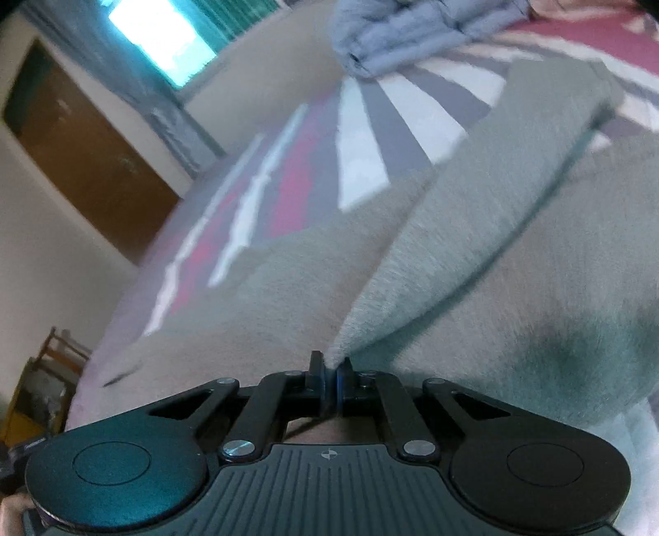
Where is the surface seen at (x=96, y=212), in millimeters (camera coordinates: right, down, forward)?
(-1509, -454, 1492)

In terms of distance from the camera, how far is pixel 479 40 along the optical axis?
0.485 m

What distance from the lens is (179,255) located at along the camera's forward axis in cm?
60.2

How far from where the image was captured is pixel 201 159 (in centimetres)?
134.0

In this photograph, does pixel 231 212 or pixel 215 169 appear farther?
pixel 215 169

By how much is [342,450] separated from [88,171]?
205.5 centimetres

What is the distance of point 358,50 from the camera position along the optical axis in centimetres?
57.6

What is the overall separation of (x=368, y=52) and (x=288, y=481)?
0.784m

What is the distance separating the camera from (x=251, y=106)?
130.2cm

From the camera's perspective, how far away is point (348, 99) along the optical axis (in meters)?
0.665

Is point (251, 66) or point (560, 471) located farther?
point (251, 66)

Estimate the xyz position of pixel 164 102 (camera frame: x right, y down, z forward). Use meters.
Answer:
(-0.817, -0.871, 1.129)

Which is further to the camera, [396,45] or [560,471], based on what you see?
[396,45]

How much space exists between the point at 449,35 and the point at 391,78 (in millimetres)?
190

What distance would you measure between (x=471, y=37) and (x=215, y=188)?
794 mm

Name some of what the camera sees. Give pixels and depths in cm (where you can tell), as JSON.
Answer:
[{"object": "grey pants", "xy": [473, 230]}, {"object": "brown door", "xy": [90, 156], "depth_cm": 125.8}]

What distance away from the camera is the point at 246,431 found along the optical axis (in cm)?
6.2

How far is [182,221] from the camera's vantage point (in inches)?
31.38
